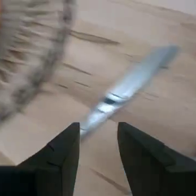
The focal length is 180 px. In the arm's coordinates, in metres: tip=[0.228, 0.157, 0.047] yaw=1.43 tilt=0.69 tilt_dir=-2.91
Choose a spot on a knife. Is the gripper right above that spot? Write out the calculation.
Knife: at (127, 86)
Spot straight below the gripper: (110, 134)
Offset right in the picture ≈ 0.017 m
Offset up in the picture ≈ 0.043 m
Picture right, in the arm's axes = (cos(yaw), sin(yaw)) = (cos(1.43), sin(1.43)) = (0.140, 0.990)
Picture up, in the arm's axes = (-sin(yaw), cos(yaw)) = (-0.990, 0.140)
Move = offset right × picture right + offset up × picture up = 0.017 × (0.140, 0.990) + 0.043 × (-0.990, 0.140) = (-0.040, 0.023) m
Goal = tip + move = (0.228, 0.157) + (-0.040, 0.023) = (0.188, 0.180) m
Distance to move = √((-0.040)² + 0.023²) = 0.046 m
Lined up (within 0.02 m)? 0.046 ≥ 0.02, so no
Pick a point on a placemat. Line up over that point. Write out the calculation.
Placemat: at (10, 93)
Spot straight below the gripper: (110, 134)
Offset right in the picture ≈ -0.105 m
Offset up in the picture ≈ 0.045 m
Picture right, in the arm's axes = (cos(yaw), sin(yaw)) = (cos(1.43), sin(1.43)) = (0.140, 0.990)
Picture up, in the arm's axes = (-sin(yaw), cos(yaw)) = (-0.990, 0.140)
Move = offset right × picture right + offset up × picture up = -0.105 × (0.140, 0.990) + 0.045 × (-0.990, 0.140) = (-0.059, -0.098) m
Goal = tip + move = (0.228, 0.157) + (-0.059, -0.098) = (0.169, 0.059) m
Distance to move = √((-0.059)² + (-0.098)²) = 0.114 m
Lined up already (within 0.02 m)? 0.114 ≥ 0.02, so no
